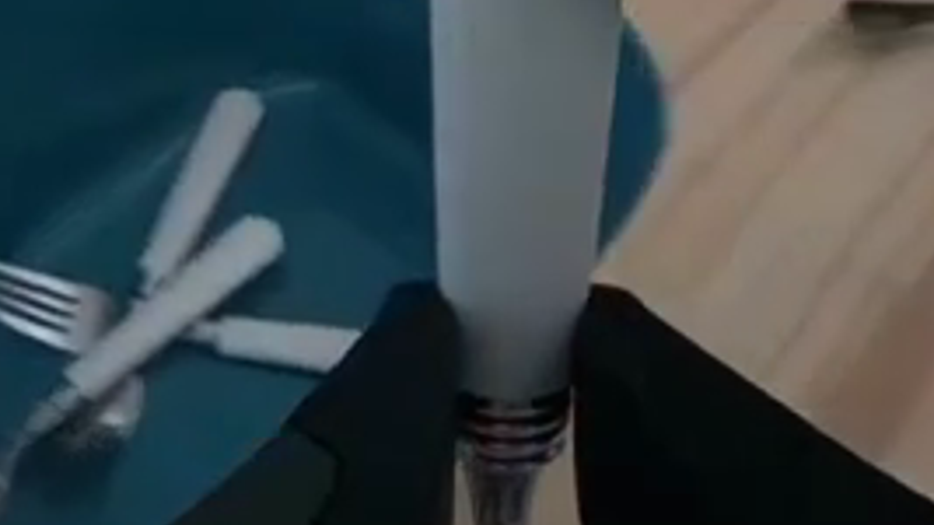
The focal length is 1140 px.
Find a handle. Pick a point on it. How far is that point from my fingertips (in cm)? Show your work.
Where the fingertips would meet: pixel (532, 354), depth ≈ 11.0 cm
Handle: pixel (236, 110), depth ≈ 43.1 cm
Forward = object depth − fingertip depth = 43.1 − 11.0 = 32.1 cm
Right of the fingertips ≈ -8.3 cm
Down from the fingertips ≈ -3.6 cm
Total distance = √(forward² + right² + down²) = √(32.1² + (-8.3)² + (-3.6)²) = 33.4 cm
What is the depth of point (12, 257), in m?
0.392
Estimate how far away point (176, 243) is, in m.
0.400
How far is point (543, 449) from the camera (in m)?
0.112
